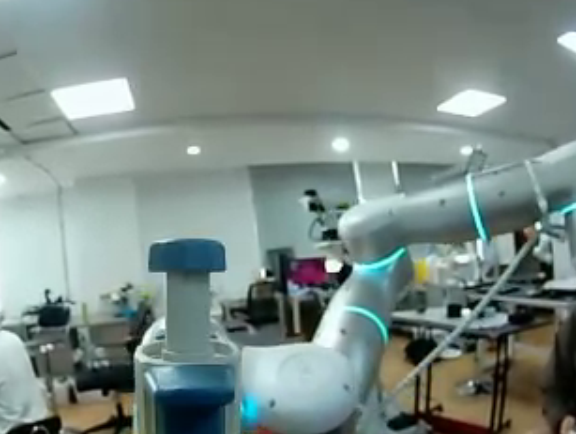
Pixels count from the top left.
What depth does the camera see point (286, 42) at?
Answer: about 2.65 m
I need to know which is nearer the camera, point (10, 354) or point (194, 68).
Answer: point (10, 354)
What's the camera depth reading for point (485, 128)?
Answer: about 4.96 m
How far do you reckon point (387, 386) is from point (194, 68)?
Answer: about 3.05 m
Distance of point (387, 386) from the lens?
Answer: about 3.26 m
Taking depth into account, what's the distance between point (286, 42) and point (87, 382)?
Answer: about 2.68 m
